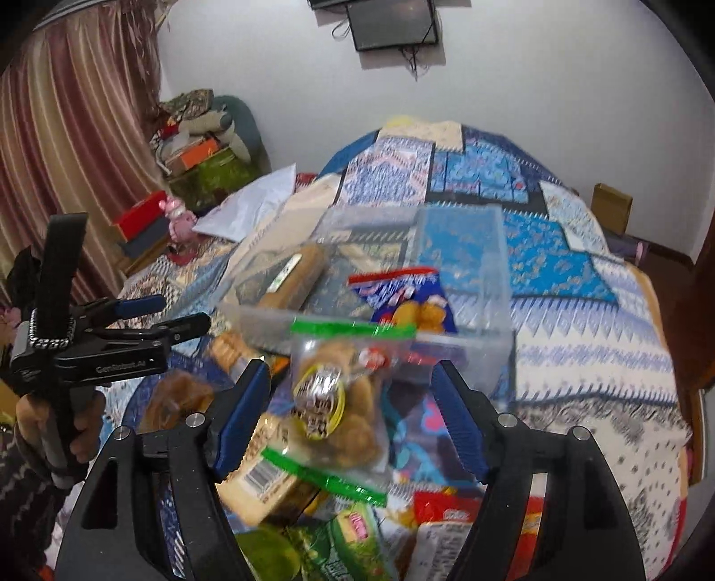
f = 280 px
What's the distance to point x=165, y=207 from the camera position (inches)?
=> From where the picture was taken, point x=165, y=207 is about 34.5 inches away.
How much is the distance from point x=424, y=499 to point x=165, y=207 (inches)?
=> The straight-line distance between point x=424, y=499 and point x=165, y=207 is 46.4 inches.
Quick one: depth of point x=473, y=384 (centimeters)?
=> The estimated depth of point x=473, y=384 from the camera is 18.1 centimeters.
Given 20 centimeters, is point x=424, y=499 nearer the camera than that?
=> Yes
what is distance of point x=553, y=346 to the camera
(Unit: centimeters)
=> The camera sees point x=553, y=346 at a depth of 19.6 centimeters.
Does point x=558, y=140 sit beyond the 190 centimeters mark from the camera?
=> No
